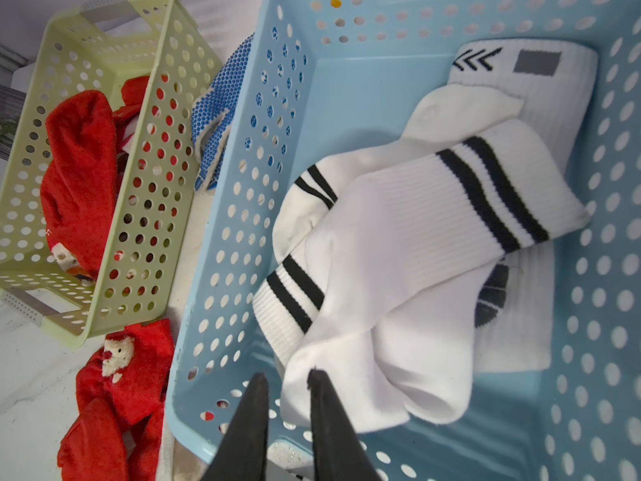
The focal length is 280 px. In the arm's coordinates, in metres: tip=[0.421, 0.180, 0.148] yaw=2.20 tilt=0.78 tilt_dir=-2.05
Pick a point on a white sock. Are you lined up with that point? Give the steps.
White sock: at (542, 70)
Going straight down, the gripper lands at: (333, 352)
Gap right in the image ≈ 0.128 m
Gap up in the image ≈ 0.158 m
Image right, in the arm's axes = (cos(yaw), sin(yaw)) = (cos(2.20), sin(2.20)) = (-0.589, 0.808)
Image up, in the arm's axes = (-sin(yaw), cos(yaw)) = (-0.808, -0.589)
Move = gap right × image right + gap up × image up = 0.128 × (-0.589, 0.808) + 0.158 × (-0.808, -0.589) = (-0.203, 0.010) m
Goal = tip + move = (0.421, 0.180) + (-0.203, 0.010) = (0.218, 0.190) m
Length of the move = √((-0.203)² + 0.010²) = 0.203 m
Lined up (within 0.02 m)? 0.203 ≥ 0.02, so no
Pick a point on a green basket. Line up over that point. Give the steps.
Green basket: at (85, 59)
Going straight down, the gripper lands at: (333, 352)
Gap right in the image ≈ -0.316 m
Gap up in the image ≈ 0.300 m
Image right, in the arm's axes = (cos(yaw), sin(yaw)) = (cos(2.20), sin(2.20)) = (-0.589, 0.808)
Image up, in the arm's axes = (-sin(yaw), cos(yaw)) = (-0.808, -0.589)
Move = gap right × image right + gap up × image up = -0.316 × (-0.589, 0.808) + 0.300 × (-0.808, -0.589) = (-0.056, -0.432) m
Goal = tip + move = (0.421, 0.180) + (-0.056, -0.432) = (0.365, -0.252) m
Length of the move = √((-0.056)² + (-0.432)²) = 0.436 m
Lined up before the move (within 0.02 m)? 0.436 ≥ 0.02, so no
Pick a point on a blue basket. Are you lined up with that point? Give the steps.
Blue basket: at (586, 420)
Going straight down, the gripper lands at: (333, 352)
Gap right in the image ≈ 0.111 m
Gap up in the image ≈ -0.021 m
Image right, in the arm's axes = (cos(yaw), sin(yaw)) = (cos(2.20), sin(2.20)) = (-0.589, 0.808)
Image up, in the arm's axes = (-sin(yaw), cos(yaw)) = (-0.808, -0.589)
Move = gap right × image right + gap up × image up = 0.111 × (-0.589, 0.808) + (-0.021) × (-0.808, -0.589) = (-0.048, 0.102) m
Goal = tip + move = (0.421, 0.180) + (-0.048, 0.102) = (0.373, 0.282) m
Length of the move = √((-0.048)² + 0.102²) = 0.113 m
Lined up (within 0.02 m)? 0.113 ≥ 0.02, so no
